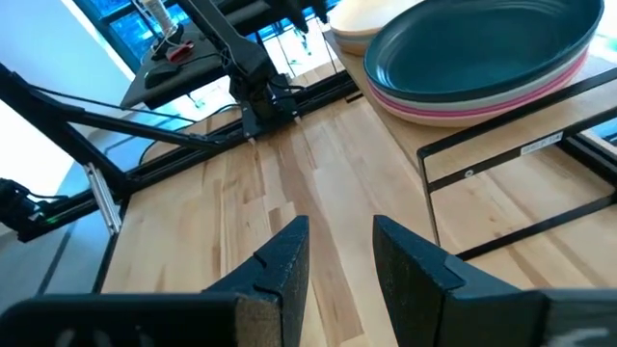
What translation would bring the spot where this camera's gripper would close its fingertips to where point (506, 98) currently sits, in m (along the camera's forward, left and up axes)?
(0.131, -0.138, 0.077)

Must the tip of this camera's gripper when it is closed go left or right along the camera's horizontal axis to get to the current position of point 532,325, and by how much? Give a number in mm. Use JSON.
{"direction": "right", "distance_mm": 18}

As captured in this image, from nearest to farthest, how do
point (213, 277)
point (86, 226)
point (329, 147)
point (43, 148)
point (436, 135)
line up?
point (436, 135), point (213, 277), point (329, 147), point (86, 226), point (43, 148)

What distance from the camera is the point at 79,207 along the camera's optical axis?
724 millimetres

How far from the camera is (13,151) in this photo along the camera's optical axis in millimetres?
2607

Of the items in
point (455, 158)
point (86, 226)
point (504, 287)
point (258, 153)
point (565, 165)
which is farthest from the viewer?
point (86, 226)

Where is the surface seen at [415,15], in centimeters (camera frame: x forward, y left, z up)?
(35.8, -11.6, 18.2)

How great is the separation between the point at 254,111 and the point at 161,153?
0.288 m

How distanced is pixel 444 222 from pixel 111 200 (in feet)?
2.092

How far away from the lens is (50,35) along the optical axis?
2.822 meters

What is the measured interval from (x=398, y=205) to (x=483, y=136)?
0.187 m

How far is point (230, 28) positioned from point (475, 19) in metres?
0.399

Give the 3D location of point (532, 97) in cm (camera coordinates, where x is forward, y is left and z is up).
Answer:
(24.0, -16.9, 5.9)

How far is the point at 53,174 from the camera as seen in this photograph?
2.859 metres

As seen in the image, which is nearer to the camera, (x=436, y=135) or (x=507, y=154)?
(x=507, y=154)

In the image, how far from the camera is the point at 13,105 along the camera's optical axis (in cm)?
53.0

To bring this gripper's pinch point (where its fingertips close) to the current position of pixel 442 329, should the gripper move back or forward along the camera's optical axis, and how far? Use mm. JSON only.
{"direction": "back", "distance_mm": 48}

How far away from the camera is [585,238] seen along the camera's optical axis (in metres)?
0.323

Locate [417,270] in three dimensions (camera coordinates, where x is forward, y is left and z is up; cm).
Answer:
(7.1, -2.4, -2.2)

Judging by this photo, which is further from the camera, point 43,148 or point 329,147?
point 43,148

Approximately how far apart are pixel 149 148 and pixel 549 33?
83.0 cm

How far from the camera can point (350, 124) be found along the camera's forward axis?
23.49 inches

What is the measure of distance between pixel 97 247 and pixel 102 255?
40mm

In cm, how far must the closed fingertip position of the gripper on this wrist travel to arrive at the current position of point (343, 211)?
35.5

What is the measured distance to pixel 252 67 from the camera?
0.570m

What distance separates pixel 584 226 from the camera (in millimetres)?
331

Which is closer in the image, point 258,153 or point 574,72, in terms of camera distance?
point 574,72
